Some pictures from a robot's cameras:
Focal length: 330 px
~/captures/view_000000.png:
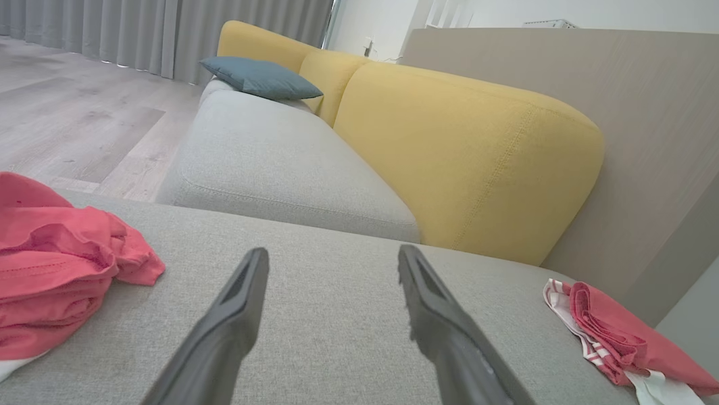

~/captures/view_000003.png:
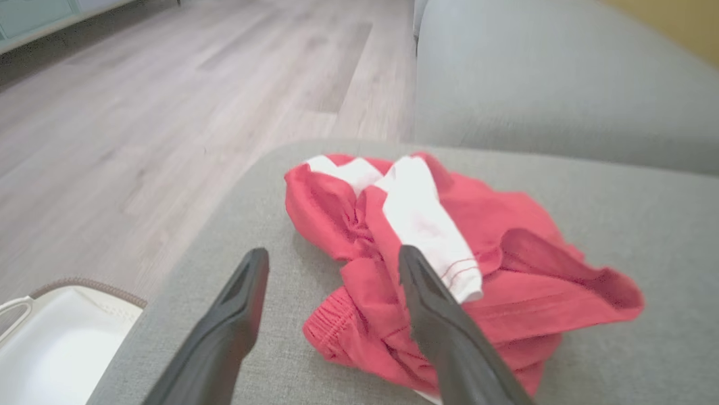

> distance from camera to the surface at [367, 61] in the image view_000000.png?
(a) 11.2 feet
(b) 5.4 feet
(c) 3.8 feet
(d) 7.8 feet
b
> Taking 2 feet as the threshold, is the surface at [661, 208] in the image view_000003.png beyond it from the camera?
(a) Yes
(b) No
b
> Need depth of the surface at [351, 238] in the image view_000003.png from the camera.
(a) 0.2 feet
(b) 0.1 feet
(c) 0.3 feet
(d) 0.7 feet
d
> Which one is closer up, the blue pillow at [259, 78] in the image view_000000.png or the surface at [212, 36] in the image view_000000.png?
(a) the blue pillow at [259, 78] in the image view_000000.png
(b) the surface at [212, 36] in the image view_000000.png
a
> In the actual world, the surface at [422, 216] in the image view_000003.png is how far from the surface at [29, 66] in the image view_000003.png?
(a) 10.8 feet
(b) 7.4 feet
b
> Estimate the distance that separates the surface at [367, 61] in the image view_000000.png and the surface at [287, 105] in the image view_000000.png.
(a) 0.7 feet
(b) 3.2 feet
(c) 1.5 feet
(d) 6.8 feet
c
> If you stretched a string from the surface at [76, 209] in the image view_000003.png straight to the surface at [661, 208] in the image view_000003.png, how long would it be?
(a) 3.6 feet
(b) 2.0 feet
a
